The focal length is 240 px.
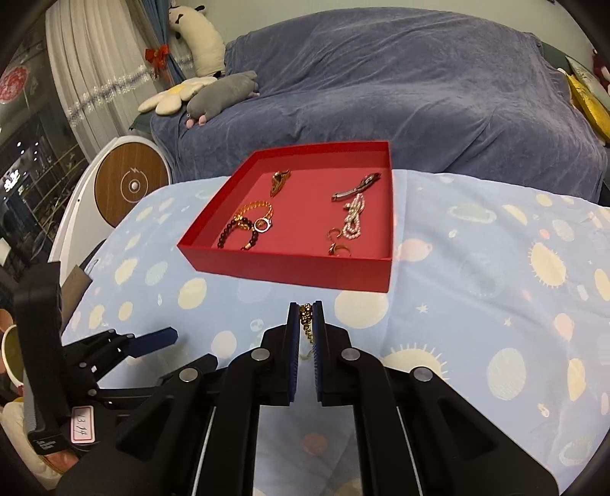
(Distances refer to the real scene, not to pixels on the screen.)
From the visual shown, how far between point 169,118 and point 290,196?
1.124m

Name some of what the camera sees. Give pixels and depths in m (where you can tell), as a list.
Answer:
- red tray [289,269]: 0.221 m
- gold chain [305,322]
- blue-covered sofa [381,95]: 0.678 m

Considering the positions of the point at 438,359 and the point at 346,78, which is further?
the point at 346,78

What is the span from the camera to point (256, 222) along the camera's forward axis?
31.8 centimetres

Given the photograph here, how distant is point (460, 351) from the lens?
0.153m

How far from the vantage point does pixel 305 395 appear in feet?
0.535

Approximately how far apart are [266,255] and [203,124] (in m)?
1.081

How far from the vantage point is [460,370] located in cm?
14.2

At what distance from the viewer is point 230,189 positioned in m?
0.347

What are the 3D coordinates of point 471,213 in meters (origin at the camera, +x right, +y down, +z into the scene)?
(0.212, -0.043, 0.244)

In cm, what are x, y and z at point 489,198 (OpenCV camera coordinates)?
(26.5, -7.1, 25.6)

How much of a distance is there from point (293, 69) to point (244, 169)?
105.9 cm

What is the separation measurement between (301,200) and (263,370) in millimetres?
297

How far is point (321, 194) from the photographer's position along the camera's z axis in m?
0.343

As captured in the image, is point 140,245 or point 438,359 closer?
point 438,359

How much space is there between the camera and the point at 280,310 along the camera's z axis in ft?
0.739

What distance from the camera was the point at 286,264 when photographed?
0.708ft

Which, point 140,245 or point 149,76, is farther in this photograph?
point 149,76
